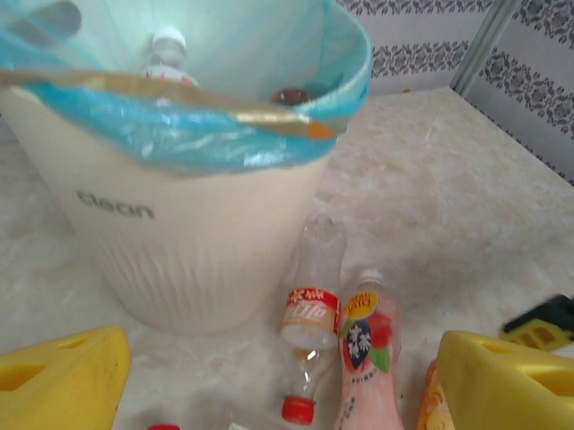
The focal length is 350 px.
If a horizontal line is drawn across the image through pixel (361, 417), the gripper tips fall above it.
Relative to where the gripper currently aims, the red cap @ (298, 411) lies 14 mm right and 230 mm down.
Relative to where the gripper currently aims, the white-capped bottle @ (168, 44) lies 120 mm left and 75 mm up.
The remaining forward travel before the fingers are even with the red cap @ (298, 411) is 142 mm.
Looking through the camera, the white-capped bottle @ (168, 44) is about 361 mm away.
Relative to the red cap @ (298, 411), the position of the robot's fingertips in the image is higher.
